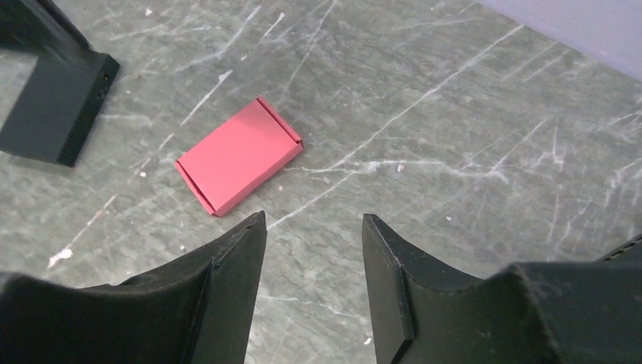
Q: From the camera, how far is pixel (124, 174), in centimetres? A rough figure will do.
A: 41 cm or so.
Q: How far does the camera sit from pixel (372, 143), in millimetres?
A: Somewhere near 392 mm.
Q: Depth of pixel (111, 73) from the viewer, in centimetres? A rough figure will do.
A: Approximately 45 cm.
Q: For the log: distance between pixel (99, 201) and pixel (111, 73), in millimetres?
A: About 182 mm, straight-line.
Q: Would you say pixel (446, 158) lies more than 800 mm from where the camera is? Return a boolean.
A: False
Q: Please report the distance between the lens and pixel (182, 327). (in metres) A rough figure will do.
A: It's 0.06 m away.
